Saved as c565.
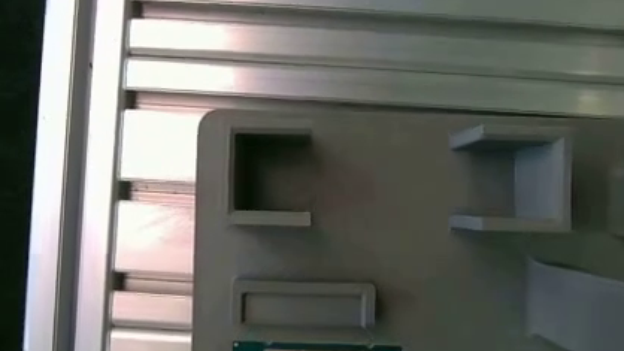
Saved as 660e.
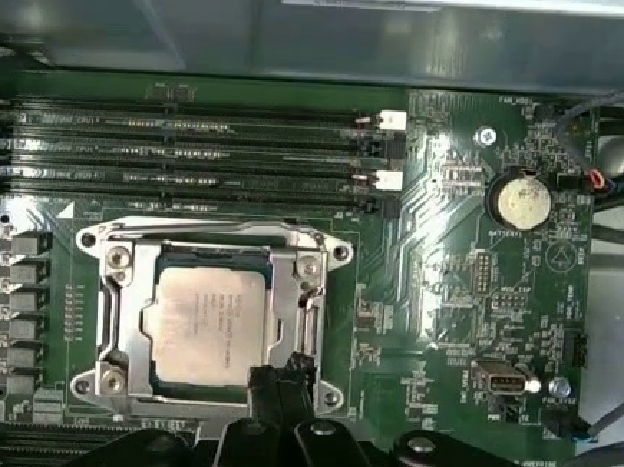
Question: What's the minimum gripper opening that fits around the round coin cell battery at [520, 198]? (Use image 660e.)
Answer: Roughly 24 mm.

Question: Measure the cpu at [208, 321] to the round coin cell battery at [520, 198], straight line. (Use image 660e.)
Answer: Approximately 124 mm.

